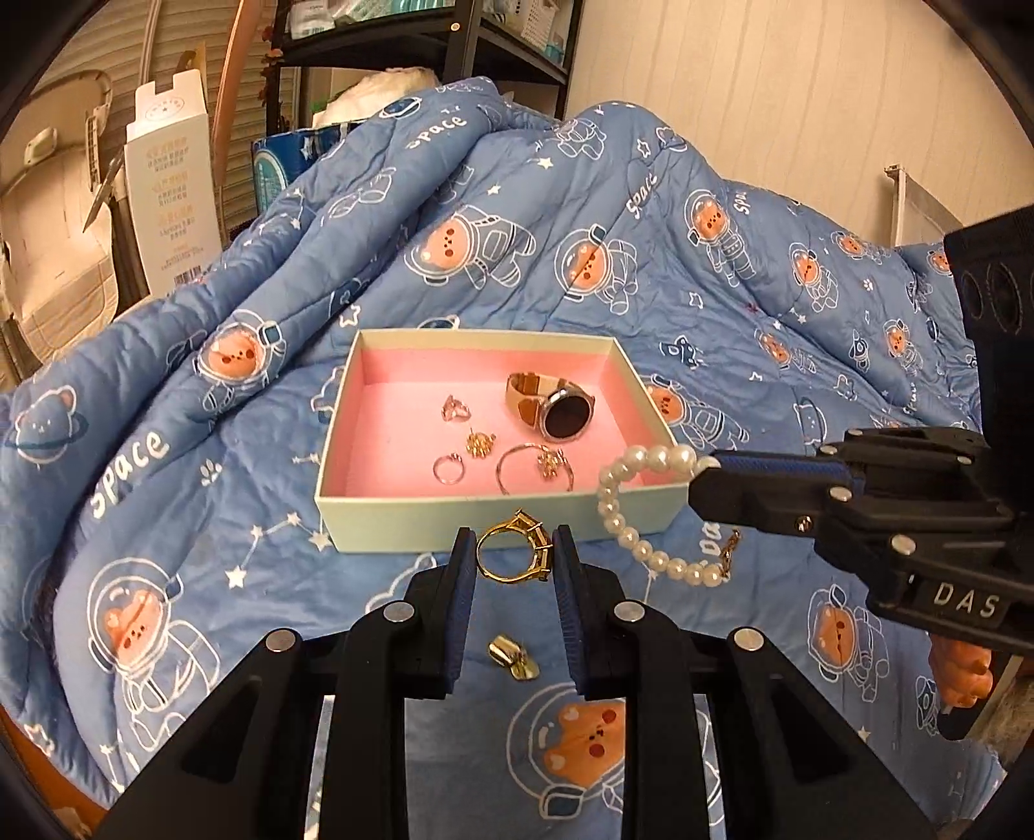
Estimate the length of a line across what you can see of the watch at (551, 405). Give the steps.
Real size ~ 6.9 cm
Endpoints: (509, 375), (584, 428)
Apparent size = sqrt((584 - 509)**2 + (428 - 375)**2) = 92 px
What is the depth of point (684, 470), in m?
0.121
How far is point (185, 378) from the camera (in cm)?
20.2
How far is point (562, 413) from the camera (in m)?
0.263
